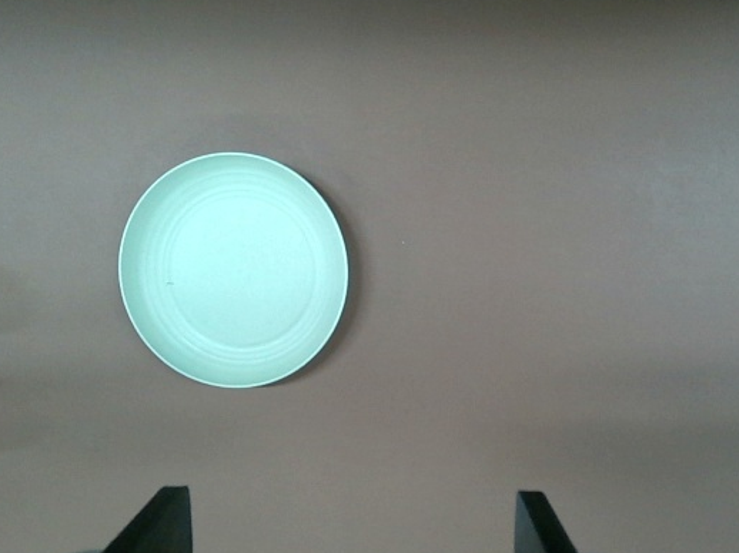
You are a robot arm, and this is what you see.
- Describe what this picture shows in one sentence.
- A pale mint-green plate rests on a plain brownish-grey surface, with two dark gripper fingertips poking in at the bottom edge.
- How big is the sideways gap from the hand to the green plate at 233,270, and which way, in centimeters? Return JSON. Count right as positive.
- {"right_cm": -14.6}
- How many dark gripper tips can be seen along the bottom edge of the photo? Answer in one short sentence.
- There are two dark gripper tips.
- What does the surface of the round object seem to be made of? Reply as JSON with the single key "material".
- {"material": "plastic"}
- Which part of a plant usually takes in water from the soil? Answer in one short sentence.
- The roots usually take in water from the soil.
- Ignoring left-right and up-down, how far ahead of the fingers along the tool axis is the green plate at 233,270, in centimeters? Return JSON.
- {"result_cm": 39.5}
